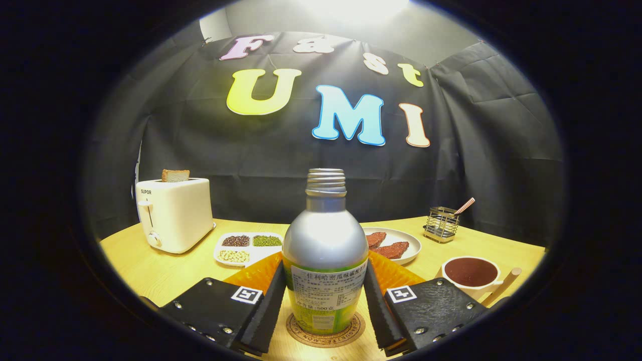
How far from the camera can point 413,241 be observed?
329mm

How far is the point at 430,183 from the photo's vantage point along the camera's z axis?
745mm

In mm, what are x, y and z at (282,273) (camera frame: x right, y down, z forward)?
(-33, 74, 104)

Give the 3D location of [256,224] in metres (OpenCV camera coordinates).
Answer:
(-0.225, 0.140, 0.486)

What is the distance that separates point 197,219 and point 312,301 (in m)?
0.353

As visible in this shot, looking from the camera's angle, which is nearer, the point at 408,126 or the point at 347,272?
the point at 347,272

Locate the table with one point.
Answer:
(150, 271)

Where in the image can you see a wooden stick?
(506,283)

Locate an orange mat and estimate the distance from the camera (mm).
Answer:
(256,273), 94 mm

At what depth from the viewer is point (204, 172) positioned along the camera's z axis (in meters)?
0.477

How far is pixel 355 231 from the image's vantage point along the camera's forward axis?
0.344 ft

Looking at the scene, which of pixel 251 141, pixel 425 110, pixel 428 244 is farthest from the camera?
pixel 425 110

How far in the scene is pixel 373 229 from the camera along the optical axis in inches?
16.57

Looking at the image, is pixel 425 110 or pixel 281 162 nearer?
pixel 281 162

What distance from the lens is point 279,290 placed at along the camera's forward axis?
0.089 m

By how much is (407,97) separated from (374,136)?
1.350 ft

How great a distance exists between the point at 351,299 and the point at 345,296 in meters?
0.012

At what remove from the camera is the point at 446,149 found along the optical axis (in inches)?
29.87

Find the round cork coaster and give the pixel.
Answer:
(301,335)

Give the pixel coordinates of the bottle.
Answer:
(325,250)

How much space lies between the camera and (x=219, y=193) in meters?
0.501

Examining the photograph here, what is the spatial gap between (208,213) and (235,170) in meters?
0.214
